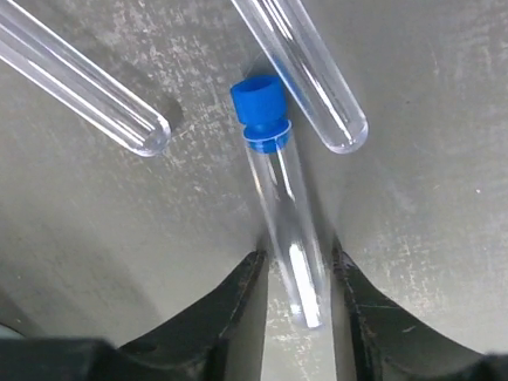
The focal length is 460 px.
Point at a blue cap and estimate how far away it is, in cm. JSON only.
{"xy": [258, 97], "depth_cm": 10.9}
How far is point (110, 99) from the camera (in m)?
0.120
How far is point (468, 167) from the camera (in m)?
0.126
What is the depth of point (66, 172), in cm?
13.7
